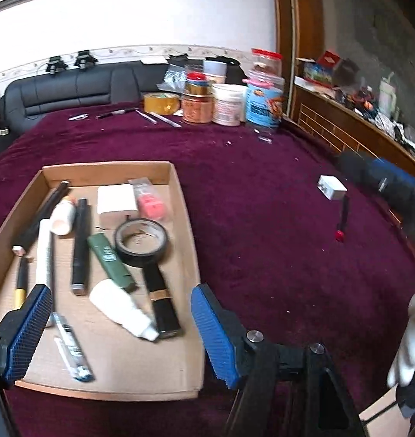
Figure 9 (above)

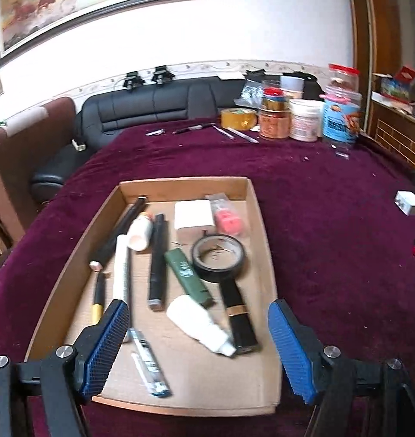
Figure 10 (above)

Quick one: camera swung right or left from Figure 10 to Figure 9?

Right.

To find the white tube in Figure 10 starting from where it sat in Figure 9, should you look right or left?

Right.

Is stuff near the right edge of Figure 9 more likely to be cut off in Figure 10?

Yes.

